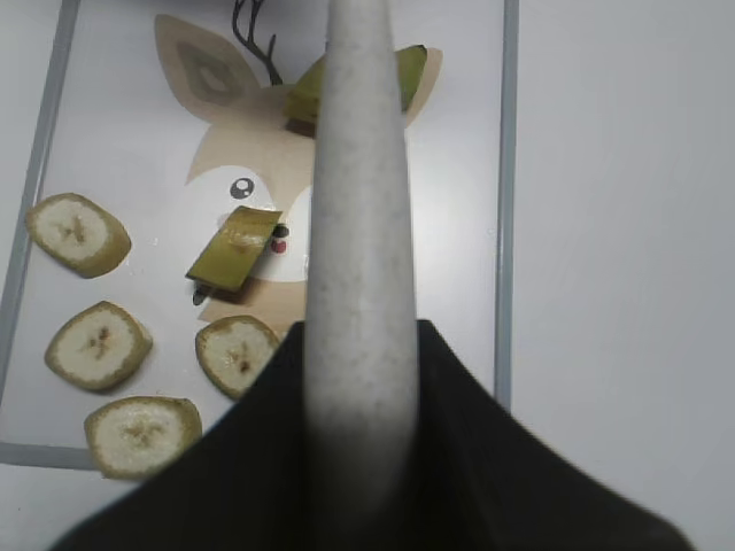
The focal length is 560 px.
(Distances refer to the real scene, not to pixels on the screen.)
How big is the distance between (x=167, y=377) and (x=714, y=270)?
10.01 inches

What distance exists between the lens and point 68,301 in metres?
0.245

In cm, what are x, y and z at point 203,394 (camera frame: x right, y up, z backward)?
(-7.0, -5.9, -24.0)

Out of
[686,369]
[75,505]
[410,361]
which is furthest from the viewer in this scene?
[686,369]

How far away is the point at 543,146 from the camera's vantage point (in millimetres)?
276

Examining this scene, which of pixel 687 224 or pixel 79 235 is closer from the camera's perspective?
pixel 79 235

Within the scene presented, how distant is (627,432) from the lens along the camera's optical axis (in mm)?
251

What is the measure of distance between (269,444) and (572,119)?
252 mm

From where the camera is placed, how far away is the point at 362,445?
0.279ft

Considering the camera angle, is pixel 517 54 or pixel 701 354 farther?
pixel 517 54

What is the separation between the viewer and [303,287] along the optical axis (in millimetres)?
252

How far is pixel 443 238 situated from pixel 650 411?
12.0 centimetres

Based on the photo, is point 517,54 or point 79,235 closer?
point 79,235

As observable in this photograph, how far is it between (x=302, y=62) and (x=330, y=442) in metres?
0.227

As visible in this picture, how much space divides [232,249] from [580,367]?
0.162 metres

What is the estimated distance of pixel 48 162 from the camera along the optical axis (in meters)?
0.259

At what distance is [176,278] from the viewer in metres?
0.250

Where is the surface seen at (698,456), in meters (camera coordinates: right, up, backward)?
(0.145, -0.089, -0.251)

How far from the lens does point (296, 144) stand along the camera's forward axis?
0.267 meters

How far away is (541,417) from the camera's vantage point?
25.0 cm

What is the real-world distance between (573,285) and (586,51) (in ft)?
0.396

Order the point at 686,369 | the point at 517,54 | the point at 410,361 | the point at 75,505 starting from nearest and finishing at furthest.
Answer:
1. the point at 410,361
2. the point at 75,505
3. the point at 686,369
4. the point at 517,54

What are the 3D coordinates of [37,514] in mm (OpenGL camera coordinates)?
(-137, -108, -234)
